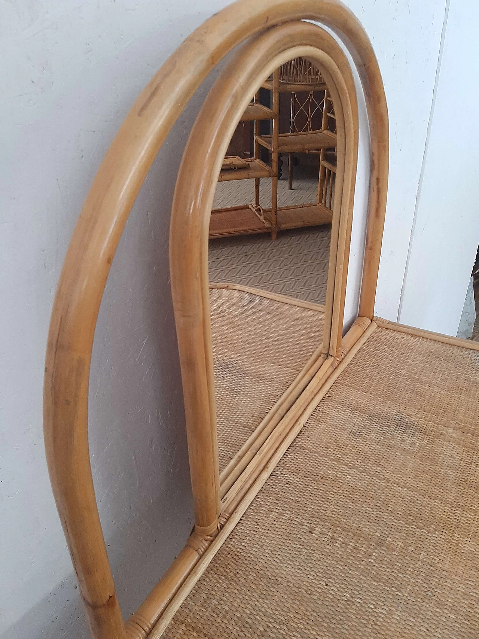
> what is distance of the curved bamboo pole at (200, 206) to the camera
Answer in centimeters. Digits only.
76.8
